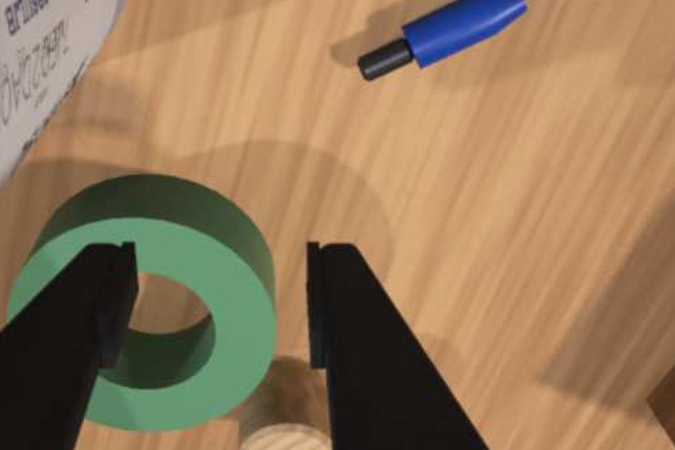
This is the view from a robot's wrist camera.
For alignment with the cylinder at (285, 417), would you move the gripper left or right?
Right
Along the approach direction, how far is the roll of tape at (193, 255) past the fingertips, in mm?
24 millimetres
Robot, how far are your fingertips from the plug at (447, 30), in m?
0.06 metres
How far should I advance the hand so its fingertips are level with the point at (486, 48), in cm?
4 centimetres
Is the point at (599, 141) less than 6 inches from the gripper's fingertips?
Yes
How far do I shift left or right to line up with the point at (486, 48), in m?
Right 0.05 metres
